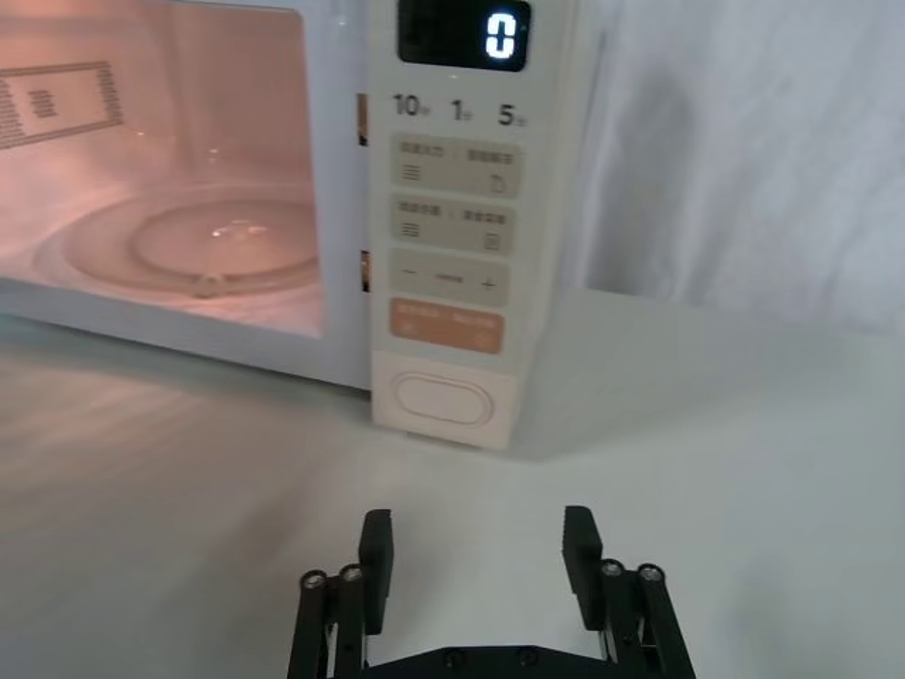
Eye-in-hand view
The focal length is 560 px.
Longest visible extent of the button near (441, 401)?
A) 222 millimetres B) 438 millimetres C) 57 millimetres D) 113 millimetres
C
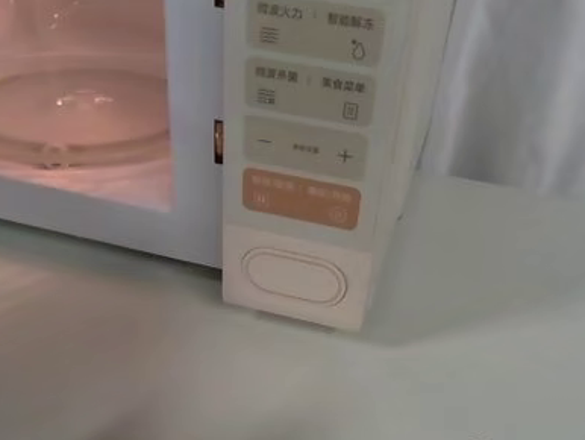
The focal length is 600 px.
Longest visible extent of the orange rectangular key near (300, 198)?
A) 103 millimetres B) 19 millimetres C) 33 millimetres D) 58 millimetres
D
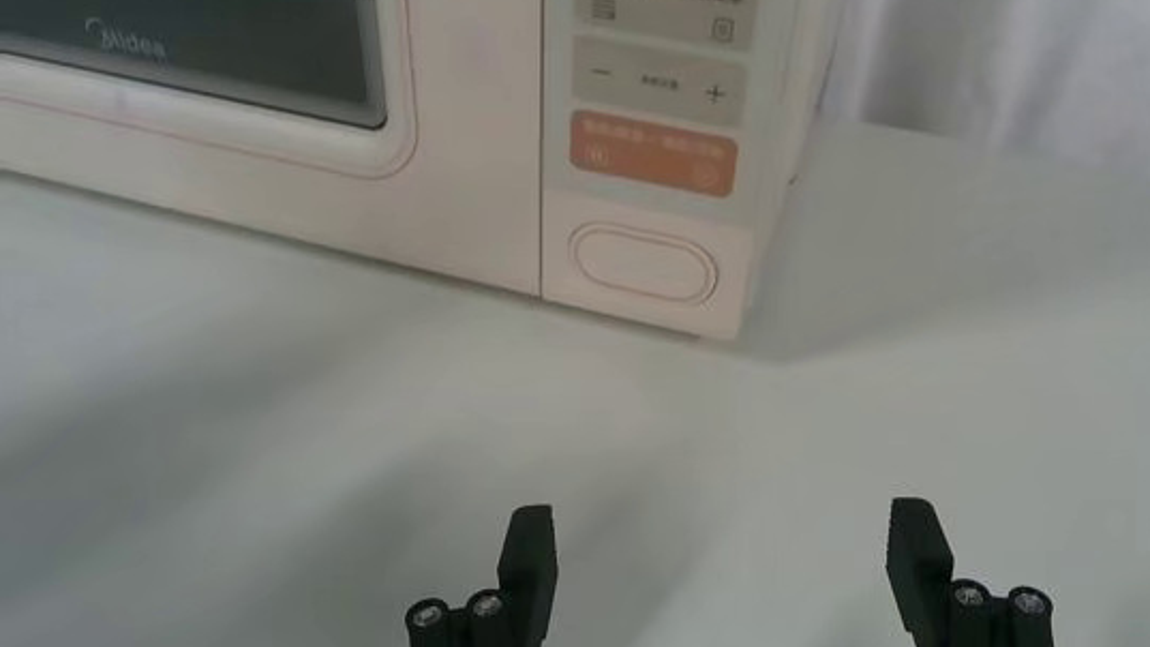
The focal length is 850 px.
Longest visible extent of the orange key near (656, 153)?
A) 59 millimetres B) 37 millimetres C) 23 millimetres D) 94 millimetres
A
